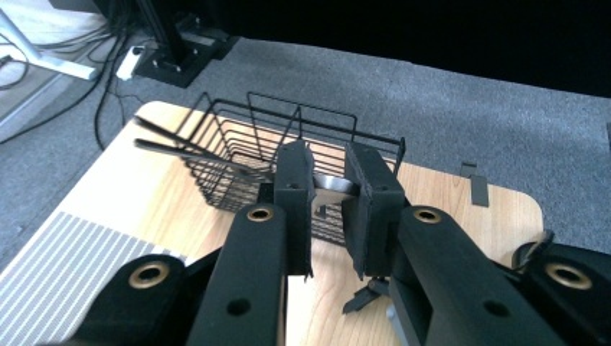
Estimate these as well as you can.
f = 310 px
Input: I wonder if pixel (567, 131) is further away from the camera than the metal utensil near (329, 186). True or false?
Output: true
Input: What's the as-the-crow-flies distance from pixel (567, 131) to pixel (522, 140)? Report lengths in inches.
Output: Approximately 7.9 inches.
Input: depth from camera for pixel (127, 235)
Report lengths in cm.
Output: It's roughly 38.6 centimeters from the lens.
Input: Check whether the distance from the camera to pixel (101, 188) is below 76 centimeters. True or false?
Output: true
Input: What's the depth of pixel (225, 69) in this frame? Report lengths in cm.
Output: That's 149.9 centimeters.
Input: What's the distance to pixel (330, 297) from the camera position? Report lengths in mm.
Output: Around 344 millimeters.
